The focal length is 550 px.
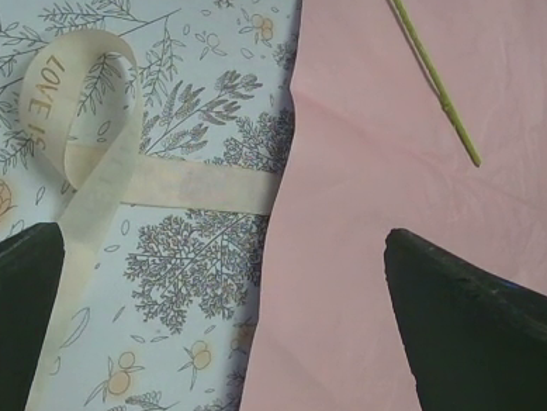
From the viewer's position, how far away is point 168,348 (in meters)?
0.28

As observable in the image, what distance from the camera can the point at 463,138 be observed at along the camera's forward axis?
1.497ft

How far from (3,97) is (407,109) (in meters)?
0.28

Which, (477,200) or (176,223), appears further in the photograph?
(477,200)

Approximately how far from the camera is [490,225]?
0.48 meters

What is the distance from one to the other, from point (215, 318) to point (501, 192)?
1.002ft

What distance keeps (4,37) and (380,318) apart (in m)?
0.29

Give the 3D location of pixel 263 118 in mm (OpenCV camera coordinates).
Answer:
(-6, -52, 328)

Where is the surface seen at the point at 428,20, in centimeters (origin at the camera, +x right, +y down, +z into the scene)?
(12.1, -14.5, 43.5)

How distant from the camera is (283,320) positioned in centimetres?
32.6

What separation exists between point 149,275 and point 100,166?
6.4 cm

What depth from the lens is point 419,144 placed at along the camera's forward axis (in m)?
0.42

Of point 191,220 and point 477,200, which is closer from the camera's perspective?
point 191,220

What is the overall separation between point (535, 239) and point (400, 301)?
1.422ft

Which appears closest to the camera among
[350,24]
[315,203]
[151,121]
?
[151,121]

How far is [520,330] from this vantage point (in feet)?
0.28

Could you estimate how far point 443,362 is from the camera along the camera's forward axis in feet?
0.38

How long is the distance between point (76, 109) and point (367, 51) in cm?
21.6

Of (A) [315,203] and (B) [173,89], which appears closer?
(B) [173,89]

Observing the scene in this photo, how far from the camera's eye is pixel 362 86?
15.00 inches

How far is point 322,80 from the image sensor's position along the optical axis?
0.36m

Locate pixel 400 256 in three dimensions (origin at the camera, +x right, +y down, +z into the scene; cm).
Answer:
(3.1, 1.3, 14.2)

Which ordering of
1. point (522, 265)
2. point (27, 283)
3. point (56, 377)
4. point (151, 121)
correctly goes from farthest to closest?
point (522, 265) > point (151, 121) > point (56, 377) > point (27, 283)
